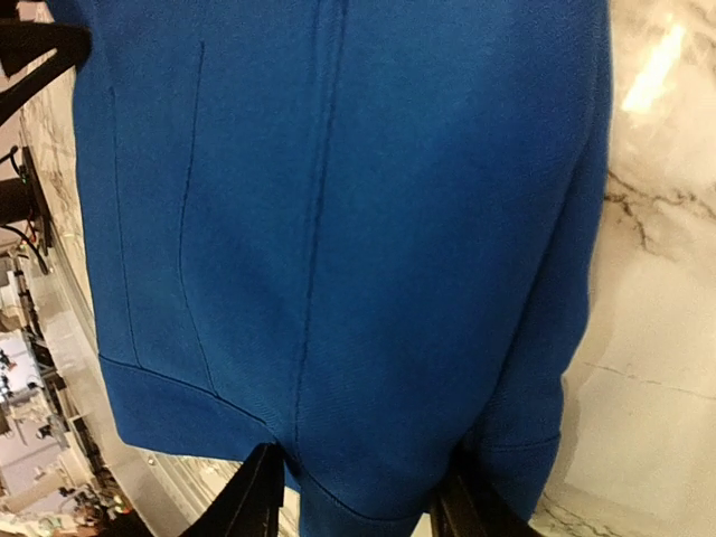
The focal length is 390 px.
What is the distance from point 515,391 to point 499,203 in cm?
4.0

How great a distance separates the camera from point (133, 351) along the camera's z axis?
14.9cm

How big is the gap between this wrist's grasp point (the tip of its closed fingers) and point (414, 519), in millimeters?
25

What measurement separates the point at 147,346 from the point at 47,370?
12.122 feet

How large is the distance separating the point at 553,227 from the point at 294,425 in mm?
82

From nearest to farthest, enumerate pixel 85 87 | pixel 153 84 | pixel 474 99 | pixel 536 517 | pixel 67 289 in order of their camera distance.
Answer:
pixel 474 99 → pixel 536 517 → pixel 153 84 → pixel 85 87 → pixel 67 289

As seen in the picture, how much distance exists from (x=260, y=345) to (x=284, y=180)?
4.7cm

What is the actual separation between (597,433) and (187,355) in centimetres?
13.3

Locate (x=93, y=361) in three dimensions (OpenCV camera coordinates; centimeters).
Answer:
(-27.5, 10.4, 34.4)

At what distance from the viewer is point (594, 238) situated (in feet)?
0.207

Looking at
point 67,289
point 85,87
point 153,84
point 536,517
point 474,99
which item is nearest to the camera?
point 474,99

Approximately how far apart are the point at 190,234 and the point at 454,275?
8.4cm

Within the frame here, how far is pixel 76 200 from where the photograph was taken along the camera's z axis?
0.836ft

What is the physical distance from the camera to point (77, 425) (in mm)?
607

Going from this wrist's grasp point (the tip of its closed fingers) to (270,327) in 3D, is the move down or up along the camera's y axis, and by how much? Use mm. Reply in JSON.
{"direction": "up", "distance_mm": 35}

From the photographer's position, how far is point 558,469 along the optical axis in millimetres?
77

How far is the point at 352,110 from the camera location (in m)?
0.075

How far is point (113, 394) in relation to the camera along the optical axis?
163 mm

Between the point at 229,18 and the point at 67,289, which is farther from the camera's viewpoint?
the point at 67,289

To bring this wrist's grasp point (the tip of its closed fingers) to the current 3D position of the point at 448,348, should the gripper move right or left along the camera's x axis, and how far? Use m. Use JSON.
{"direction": "right", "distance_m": 0.019}

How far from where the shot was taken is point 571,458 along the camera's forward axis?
74mm

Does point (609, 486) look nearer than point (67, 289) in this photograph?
Yes

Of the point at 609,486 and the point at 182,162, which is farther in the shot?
the point at 182,162

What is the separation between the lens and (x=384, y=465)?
0.084m

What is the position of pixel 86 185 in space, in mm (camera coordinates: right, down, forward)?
(-120, -37, 146)

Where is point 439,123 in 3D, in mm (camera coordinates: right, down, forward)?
(17, -26, 66)

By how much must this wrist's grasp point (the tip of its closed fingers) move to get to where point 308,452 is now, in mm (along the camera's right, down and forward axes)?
(-12, 0, 4)
